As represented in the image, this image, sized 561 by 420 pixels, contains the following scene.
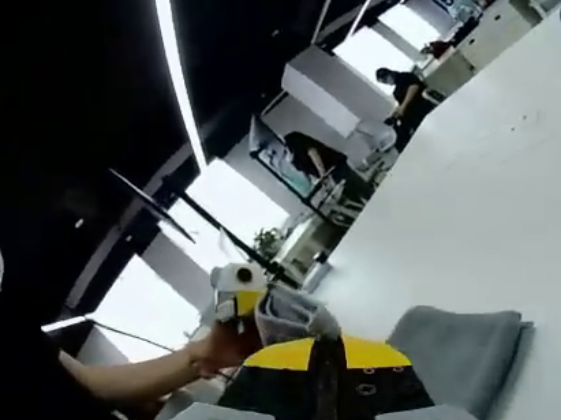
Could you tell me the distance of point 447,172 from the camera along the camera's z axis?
1.783 feet

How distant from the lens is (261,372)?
3.17 inches

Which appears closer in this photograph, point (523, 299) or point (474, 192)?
point (523, 299)

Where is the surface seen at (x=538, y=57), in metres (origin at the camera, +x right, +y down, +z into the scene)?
(0.581, -0.362, 0.393)

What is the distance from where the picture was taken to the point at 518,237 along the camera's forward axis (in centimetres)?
23.3

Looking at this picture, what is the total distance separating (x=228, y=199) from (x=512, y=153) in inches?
182.97

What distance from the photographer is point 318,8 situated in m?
3.668

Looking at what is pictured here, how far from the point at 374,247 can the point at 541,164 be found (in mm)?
438

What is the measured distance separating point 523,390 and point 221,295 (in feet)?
1.181

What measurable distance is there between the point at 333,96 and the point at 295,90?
2.474 feet

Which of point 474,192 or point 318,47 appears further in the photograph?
point 318,47

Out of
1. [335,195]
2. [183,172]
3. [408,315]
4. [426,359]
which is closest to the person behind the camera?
[426,359]

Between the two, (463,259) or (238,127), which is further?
(238,127)

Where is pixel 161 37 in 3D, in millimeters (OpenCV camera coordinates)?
(-943, -1283, 1771)

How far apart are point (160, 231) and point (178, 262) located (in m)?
0.607

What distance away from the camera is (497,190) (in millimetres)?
327

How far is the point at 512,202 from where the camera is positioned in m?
0.277

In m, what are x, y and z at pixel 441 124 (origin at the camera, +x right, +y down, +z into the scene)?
(0.543, -0.297, 0.848)

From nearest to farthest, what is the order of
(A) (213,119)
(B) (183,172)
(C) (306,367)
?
(C) (306,367) < (A) (213,119) < (B) (183,172)

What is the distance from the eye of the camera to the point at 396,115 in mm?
2793

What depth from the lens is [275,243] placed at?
340.1cm

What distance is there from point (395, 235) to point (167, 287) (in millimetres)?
4511

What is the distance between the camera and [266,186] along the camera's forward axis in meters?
4.969
